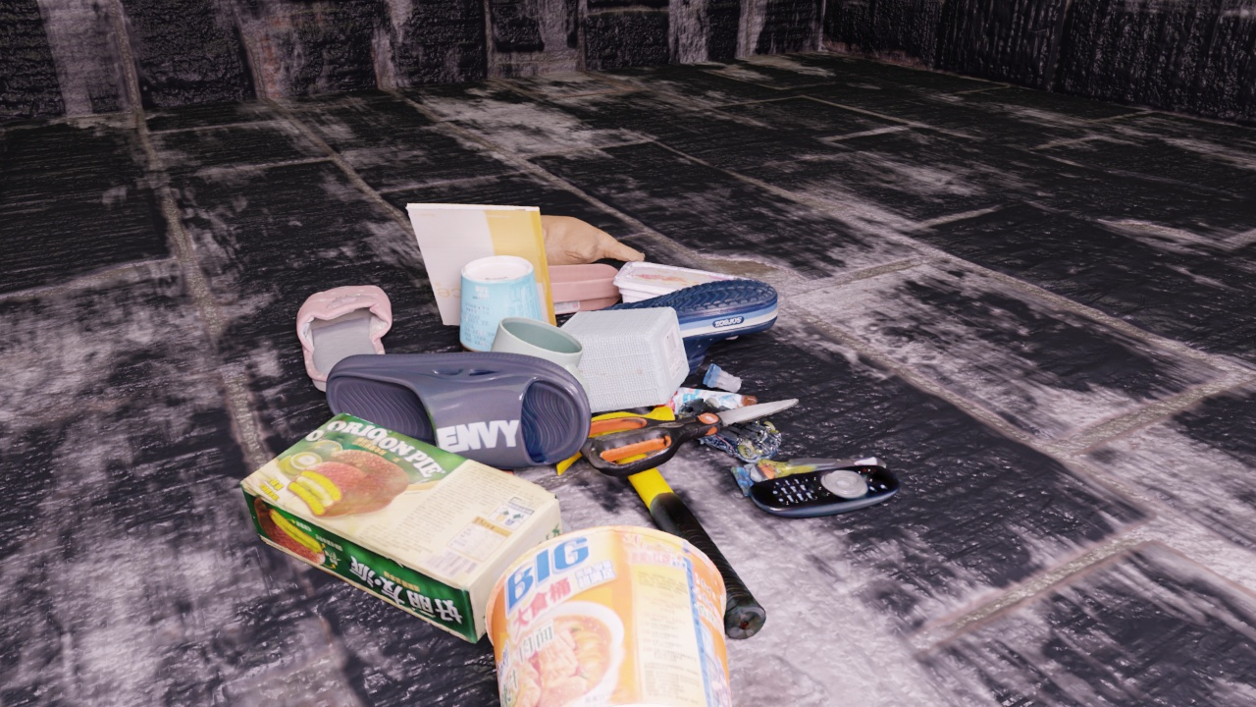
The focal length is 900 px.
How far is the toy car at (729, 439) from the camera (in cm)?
86.8
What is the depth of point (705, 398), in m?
0.911
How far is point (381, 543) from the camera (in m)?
0.681
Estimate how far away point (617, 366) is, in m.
0.871
